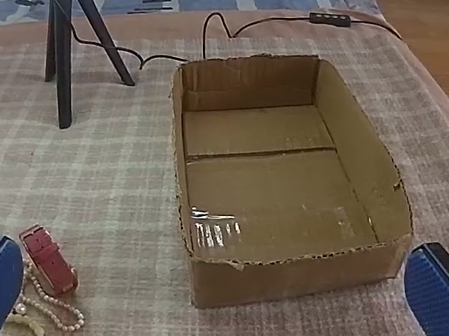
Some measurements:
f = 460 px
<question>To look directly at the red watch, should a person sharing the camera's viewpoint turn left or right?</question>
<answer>Left</answer>
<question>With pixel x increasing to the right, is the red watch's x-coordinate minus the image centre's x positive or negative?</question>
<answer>Negative</answer>
